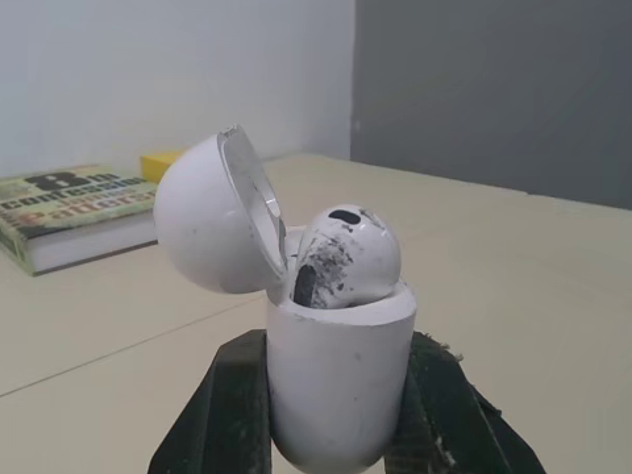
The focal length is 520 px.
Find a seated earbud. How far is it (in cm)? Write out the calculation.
Position in the image: (348, 257)
Edge pixels: (295, 256), (399, 256)
Size in pixels = 399 − 295 = 104 px
Physical size ≈ 1.4 cm
Distance = focal length × physical size / size in pixels = 520 × 1.4 / 104 = 7.0 cm
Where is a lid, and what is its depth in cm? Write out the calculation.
Position in the image: (215, 213)
Edge pixels: (187, 150), (248, 292)
Size in pixels = √((248 − 187)² + (292 − 150)²) = 155 px
Physical size ≈ 2.0 cm
Distance = focal length × physical size / size in pixels = 520 × 2.0 / 155 = 6.7 cm
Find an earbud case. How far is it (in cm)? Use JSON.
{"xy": [339, 383], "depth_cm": 6.8}
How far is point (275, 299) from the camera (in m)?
0.070
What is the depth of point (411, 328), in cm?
7.0
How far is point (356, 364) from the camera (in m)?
0.067
